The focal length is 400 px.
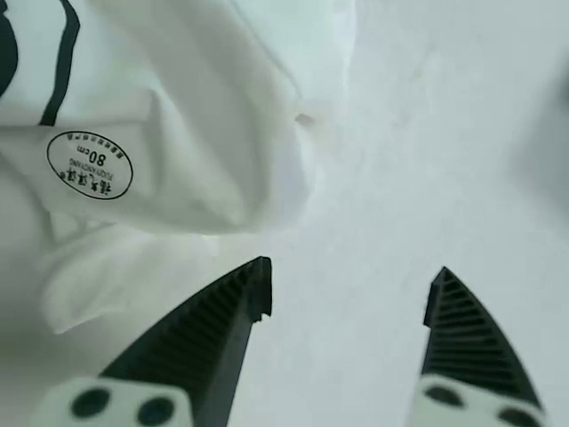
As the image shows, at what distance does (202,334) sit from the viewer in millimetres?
97

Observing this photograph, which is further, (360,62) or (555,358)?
(555,358)

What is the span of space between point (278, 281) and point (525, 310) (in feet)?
0.420

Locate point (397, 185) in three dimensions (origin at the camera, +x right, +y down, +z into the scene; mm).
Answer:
(50, -13, 188)

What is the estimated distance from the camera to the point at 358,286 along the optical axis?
0.195 meters

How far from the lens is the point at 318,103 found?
0.176 meters

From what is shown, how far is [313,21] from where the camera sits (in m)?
0.169

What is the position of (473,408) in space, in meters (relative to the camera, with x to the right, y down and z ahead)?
(0.033, 0.035, 0.073)

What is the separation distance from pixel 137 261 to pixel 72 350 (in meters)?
0.053

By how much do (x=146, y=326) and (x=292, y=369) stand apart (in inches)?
2.91

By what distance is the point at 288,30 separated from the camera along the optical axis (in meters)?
0.166

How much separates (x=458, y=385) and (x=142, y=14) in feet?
0.540

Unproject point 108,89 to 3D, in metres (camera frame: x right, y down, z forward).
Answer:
(-0.071, -0.048, 0.156)

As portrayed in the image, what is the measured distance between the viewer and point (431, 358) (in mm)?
88

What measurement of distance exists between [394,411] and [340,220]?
0.106m

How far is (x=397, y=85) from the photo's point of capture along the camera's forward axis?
0.180 meters

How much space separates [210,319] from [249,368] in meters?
0.107

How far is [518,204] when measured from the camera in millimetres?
195

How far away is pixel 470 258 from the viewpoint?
0.650 feet

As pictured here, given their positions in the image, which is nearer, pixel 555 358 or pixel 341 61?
pixel 341 61
